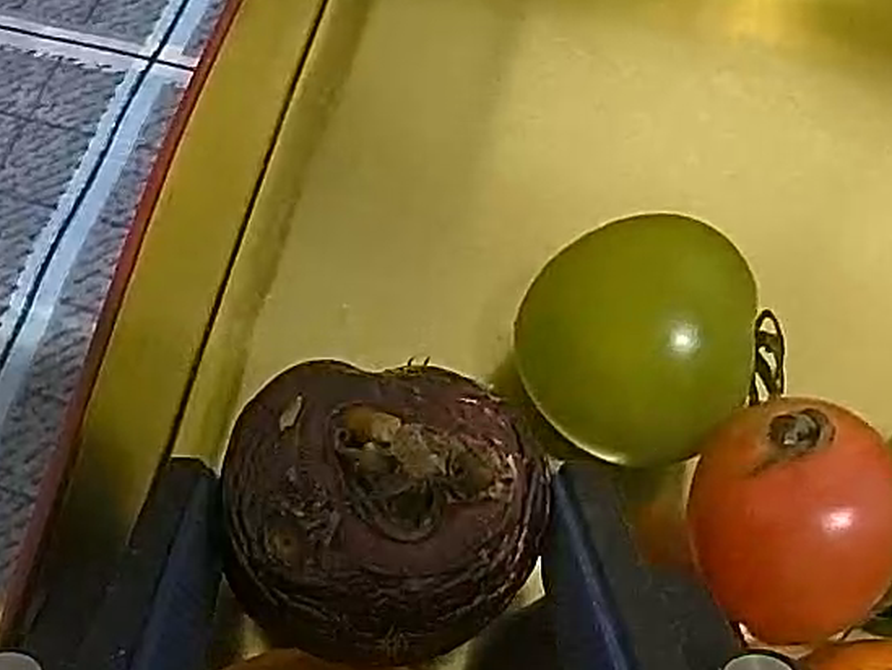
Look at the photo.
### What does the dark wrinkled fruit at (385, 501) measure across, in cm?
~3.5 centimeters

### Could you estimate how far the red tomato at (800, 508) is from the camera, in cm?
~11.2 centimeters

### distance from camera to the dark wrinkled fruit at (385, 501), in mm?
~104 millimeters

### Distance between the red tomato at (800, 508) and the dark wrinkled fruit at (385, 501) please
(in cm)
~5.2 centimeters

